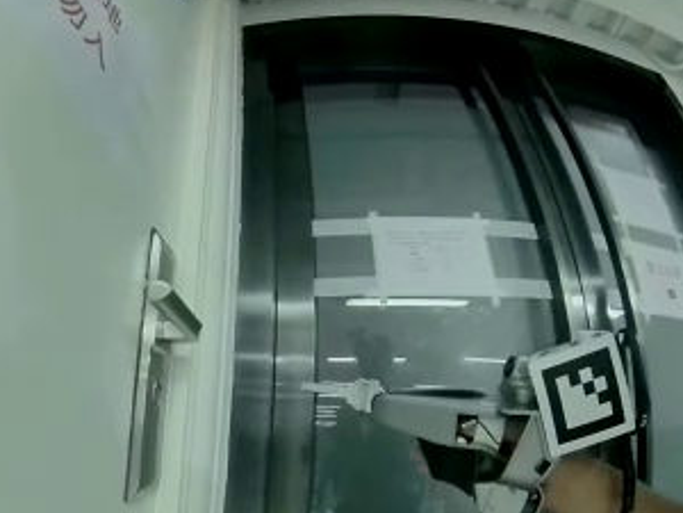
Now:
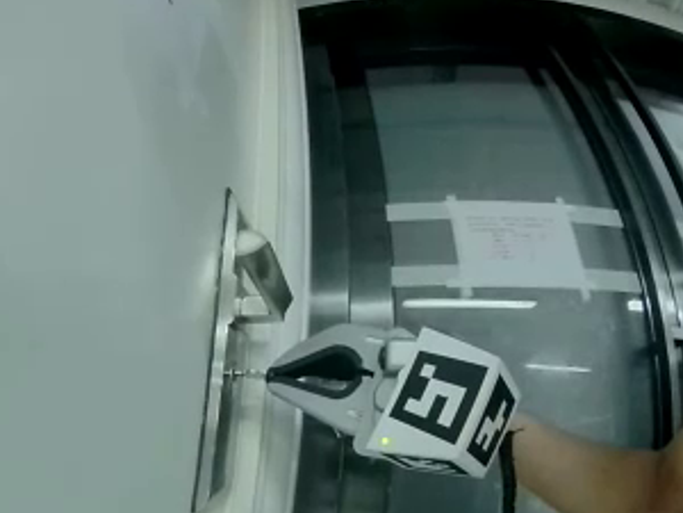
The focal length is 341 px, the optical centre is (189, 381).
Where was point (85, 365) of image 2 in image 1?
[30, 392]
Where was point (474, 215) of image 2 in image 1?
[394, 230]
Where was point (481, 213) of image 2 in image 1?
[400, 228]
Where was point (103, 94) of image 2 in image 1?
[39, 170]
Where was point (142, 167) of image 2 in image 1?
[73, 225]
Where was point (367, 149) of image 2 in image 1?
[300, 163]
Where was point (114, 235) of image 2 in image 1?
[50, 288]
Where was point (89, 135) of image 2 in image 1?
[28, 209]
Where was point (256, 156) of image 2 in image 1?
[184, 185]
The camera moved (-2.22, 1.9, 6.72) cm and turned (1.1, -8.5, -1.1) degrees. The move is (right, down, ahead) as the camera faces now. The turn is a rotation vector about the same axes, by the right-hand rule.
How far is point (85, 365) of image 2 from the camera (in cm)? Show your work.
Same point in image 1: (30, 392)
Lens distortion: too large to triangulate
Depth by eye ≈ 17.9 cm
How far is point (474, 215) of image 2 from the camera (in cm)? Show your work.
Same point in image 1: (394, 230)
Lens distortion: too large to triangulate
Depth by eye ≈ 64.1 cm
